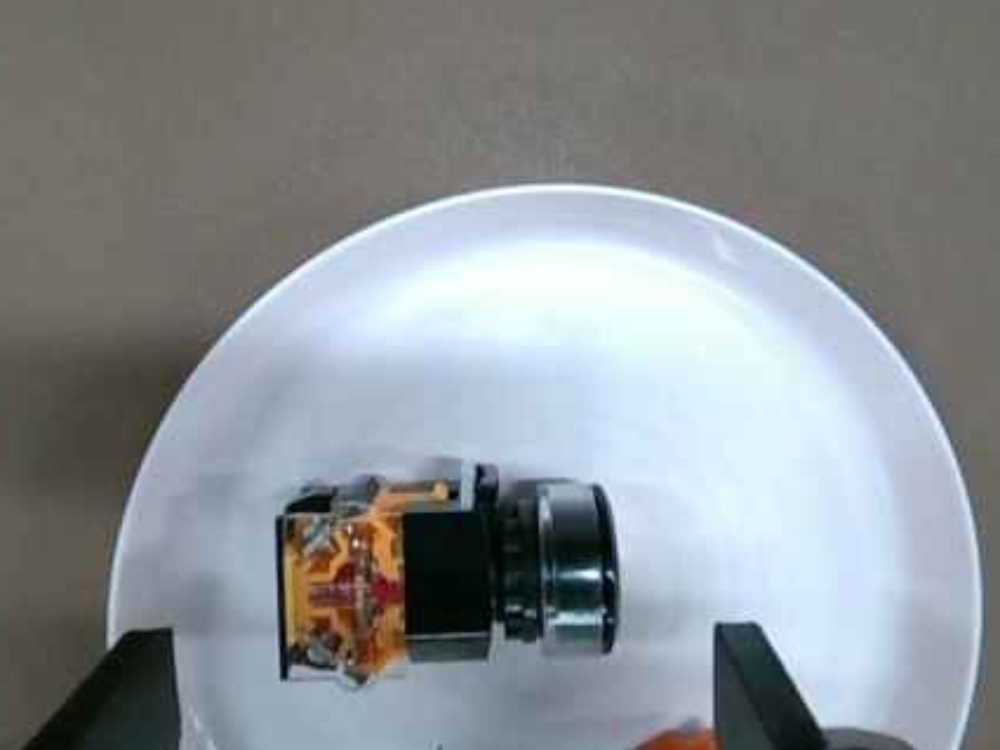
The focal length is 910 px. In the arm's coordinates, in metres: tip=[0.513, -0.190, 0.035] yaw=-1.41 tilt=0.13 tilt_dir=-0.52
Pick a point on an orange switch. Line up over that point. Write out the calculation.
Orange switch: at (445, 581)
Going straight down, the gripper lands at: (441, 614)
Gap right in the image ≈ 0.001 m
Gap up in the image ≈ 0.006 m
Image right, in the arm's axes = (cos(yaw), sin(yaw)) = (cos(-1.41), sin(-1.41)) = (0.160, -0.987)
Image up, in the arm's axes = (-sin(yaw), cos(yaw)) = (0.987, 0.160)
Move = gap right · image right + gap up · image up = 0.001 · (0.160, -0.987) + 0.006 · (0.987, 0.160) = (0.006, 0.000) m
Goal = tip + move = (0.513, -0.190) + (0.006, 0.000) = (0.519, -0.190) m
Distance to move = √(0.006² + 0.000²) = 0.006 m
Lined up before the move (within 0.02 m)? 0.006 < 0.02, so yes
